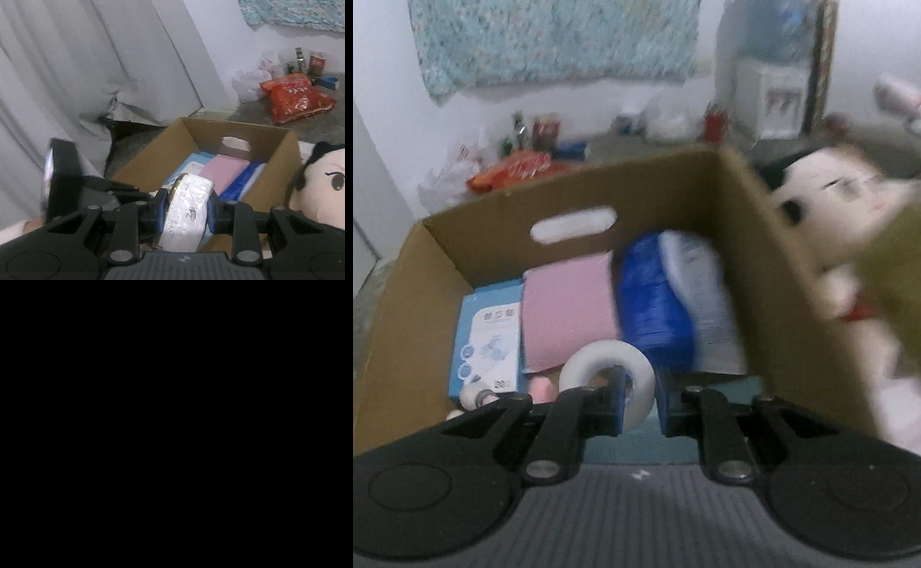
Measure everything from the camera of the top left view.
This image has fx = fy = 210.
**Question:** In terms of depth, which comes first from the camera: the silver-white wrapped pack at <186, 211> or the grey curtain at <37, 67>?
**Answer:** The silver-white wrapped pack, it seems.

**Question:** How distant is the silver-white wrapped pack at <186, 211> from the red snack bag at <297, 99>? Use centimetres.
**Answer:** The distance is about 126.8 cm.

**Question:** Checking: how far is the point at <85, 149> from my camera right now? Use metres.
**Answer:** I'd estimate 1.531 m.

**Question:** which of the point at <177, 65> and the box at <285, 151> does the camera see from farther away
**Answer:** The point at <177, 65>.

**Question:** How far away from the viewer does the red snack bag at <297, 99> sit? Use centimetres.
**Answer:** The camera is 111.1 cm from the red snack bag at <297, 99>.

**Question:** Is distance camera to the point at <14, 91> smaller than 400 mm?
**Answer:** No.

